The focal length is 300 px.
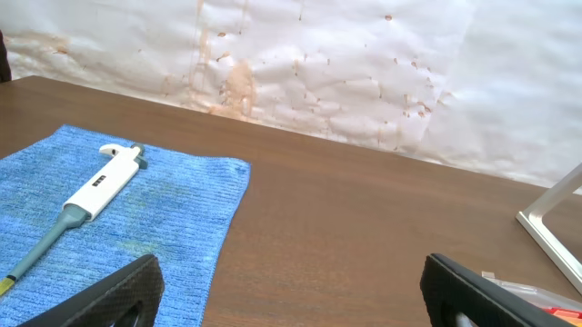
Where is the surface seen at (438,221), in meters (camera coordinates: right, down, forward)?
(0.238, 0.087, 0.452)

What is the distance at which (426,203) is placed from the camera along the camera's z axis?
0.49 m

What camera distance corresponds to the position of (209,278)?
0.932 feet

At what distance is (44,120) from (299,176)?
41.9 centimetres

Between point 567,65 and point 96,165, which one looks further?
point 567,65

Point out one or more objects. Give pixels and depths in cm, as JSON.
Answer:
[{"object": "cloth", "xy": [174, 228], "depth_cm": 32.8}, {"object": "white wall", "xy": [364, 64], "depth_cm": 56.7}, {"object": "pipette", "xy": [100, 187], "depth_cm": 33.2}]

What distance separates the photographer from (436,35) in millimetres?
537

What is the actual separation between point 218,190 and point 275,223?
0.304 feet

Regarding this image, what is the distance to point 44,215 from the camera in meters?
0.31

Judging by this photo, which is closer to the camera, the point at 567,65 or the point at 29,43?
the point at 567,65

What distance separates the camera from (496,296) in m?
0.07

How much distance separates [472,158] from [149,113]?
0.68 m

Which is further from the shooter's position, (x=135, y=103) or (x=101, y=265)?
(x=135, y=103)

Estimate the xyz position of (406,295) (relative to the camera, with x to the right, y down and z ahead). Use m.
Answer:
(0.132, 0.142, 0.317)

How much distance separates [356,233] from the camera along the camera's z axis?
0.39 meters

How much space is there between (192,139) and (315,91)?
0.851ft

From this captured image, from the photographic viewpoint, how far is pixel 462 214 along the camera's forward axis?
482 millimetres

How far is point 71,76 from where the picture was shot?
61.8cm
